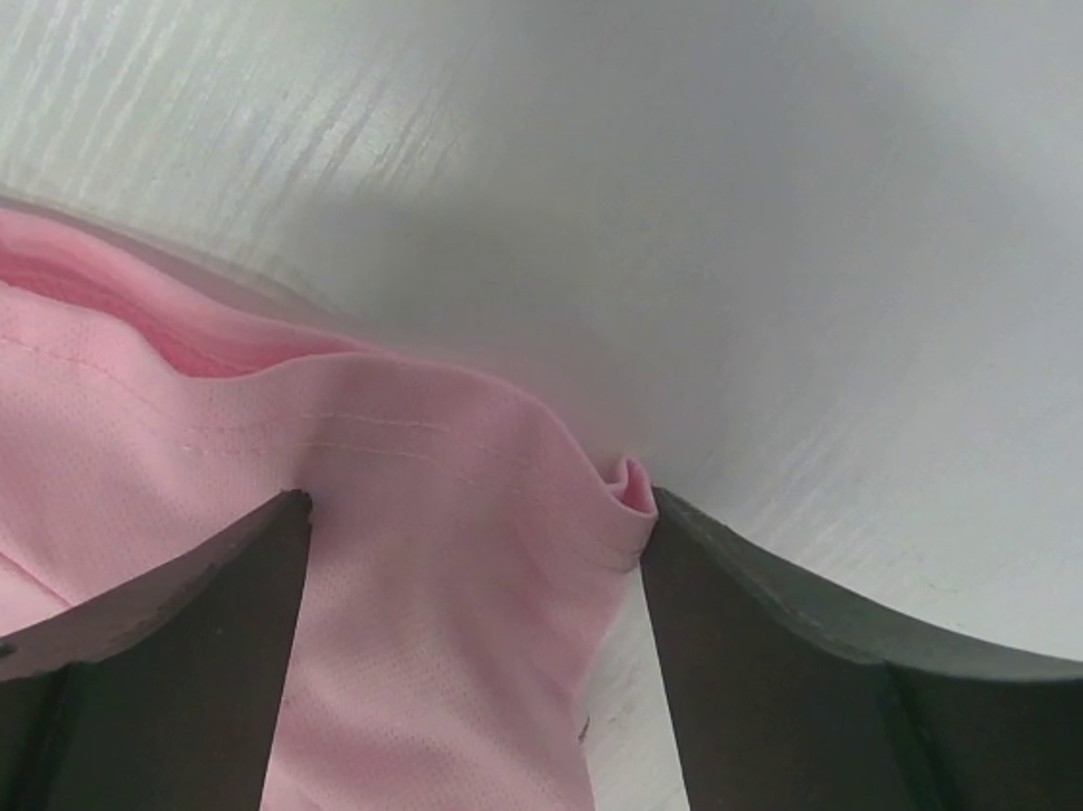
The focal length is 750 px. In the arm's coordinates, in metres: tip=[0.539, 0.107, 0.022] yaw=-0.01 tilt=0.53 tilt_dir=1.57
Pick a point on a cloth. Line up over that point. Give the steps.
Cloth: pixel (95, 417)
Spot straight below the gripper: (469, 511)
Gap right in the image ≈ -0.069 m
Gap up in the image ≈ 0.021 m
Image right, in the arm's axes = (cos(yaw), sin(yaw)) = (cos(-0.01), sin(-0.01)) = (1.000, -0.010)
Image up, in the arm's axes = (-sin(yaw), cos(yaw)) = (0.010, 1.000)
Move = gap right × image right + gap up × image up = -0.069 × (1.000, -0.010) + 0.021 × (0.010, 1.000) = (-0.069, 0.022) m
Goal = tip + move = (0.539, 0.107) + (-0.069, 0.022) = (0.470, 0.129) m
Distance to move = √((-0.069)² + 0.022²) = 0.072 m
Lined up before the move (within 0.02 m)? 0.072 ≥ 0.02, so no
